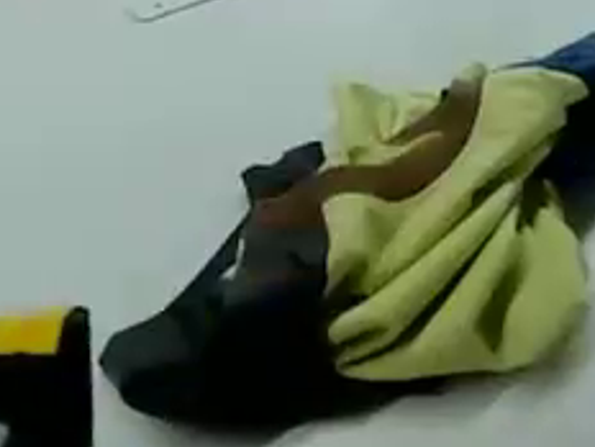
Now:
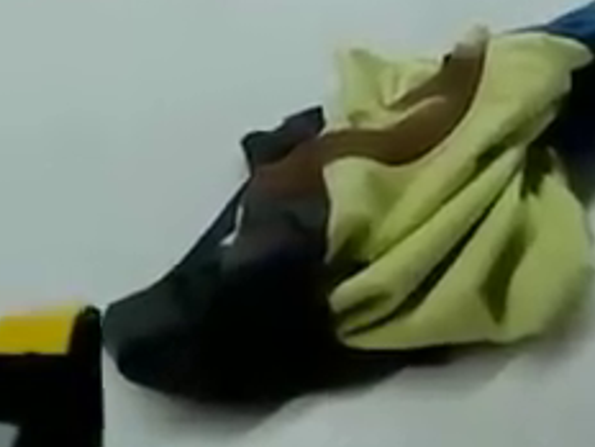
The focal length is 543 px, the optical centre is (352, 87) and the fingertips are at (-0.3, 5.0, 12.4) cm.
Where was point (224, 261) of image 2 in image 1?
[225, 294]
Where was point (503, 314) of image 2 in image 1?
[499, 345]
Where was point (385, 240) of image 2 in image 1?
[383, 274]
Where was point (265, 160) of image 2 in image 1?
[265, 194]
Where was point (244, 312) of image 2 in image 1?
[245, 343]
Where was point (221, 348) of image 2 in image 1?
[223, 378]
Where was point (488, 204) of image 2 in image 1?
[484, 237]
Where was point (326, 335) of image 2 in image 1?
[326, 366]
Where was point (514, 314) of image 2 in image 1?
[509, 345]
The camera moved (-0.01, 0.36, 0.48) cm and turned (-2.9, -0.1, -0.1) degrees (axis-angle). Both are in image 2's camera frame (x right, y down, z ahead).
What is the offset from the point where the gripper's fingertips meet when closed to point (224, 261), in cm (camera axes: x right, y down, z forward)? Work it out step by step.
Same point in image 1: (225, 294)
Lens distortion: too large to triangulate
Depth by eye: about 18.1 cm
Right of the camera: about -4.5 cm
Down from the camera: about 6.1 cm
From the fingertips = (right, down, depth) - fingertips = (-4.5, 6.1, 18.1) - (-0.3, 5.0, 12.4) = (-4.2, 1.1, 5.7) cm
Would closing now pinch that exact spot? no
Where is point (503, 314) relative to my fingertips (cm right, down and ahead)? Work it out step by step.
Same point in image 1: (499, 345)
Lens distortion: too large to triangulate
Depth by eye: about 18.5 cm
Right of the camera: about 5.7 cm
Down from the camera: about 8.5 cm
From the fingertips = (right, down, depth) - fingertips = (5.7, 8.5, 18.5) - (-0.3, 5.0, 12.4) = (6.0, 3.5, 6.1) cm
Would closing now pinch that exact spot? no
